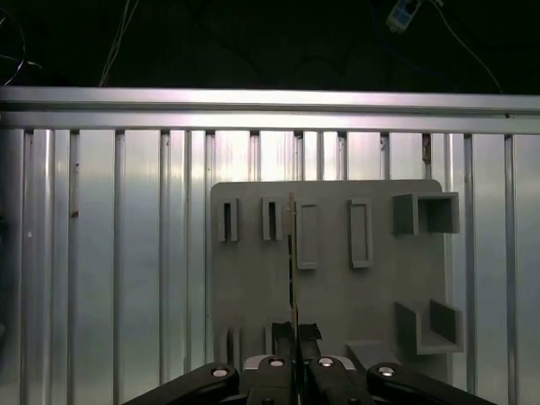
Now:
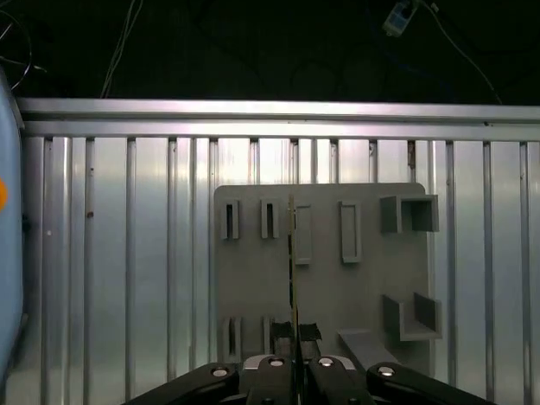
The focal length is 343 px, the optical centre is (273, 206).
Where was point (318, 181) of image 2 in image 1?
[325, 177]
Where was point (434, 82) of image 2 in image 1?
[438, 79]
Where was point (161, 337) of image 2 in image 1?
[152, 349]
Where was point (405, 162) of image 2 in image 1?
[420, 157]
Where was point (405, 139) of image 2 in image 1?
[420, 132]
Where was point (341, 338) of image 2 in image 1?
[350, 349]
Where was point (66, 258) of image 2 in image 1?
[49, 262]
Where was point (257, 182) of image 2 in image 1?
[258, 178]
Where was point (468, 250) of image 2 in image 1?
[488, 253]
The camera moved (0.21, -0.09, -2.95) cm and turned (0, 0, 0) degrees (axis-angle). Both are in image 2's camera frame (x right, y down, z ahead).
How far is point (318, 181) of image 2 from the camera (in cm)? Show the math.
Same point in image 1: (325, 177)
Lens distortion: small
Corrected for the turn = (325, 177) rotated by (0, 0, 0) degrees = (325, 177)
Shift in x = 325 - 318 = 7 px, too small to triangulate
Estimated depth ≈ 33.9 cm
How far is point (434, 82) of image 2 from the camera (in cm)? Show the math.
Same point in image 1: (438, 79)
Lens distortion: small
Corrected for the turn = (438, 79) rotated by (0, 0, 0) degrees = (438, 79)
Shift in x = 438 - 434 = 4 px, too small to triangulate
Estimated depth ≈ 122.1 cm
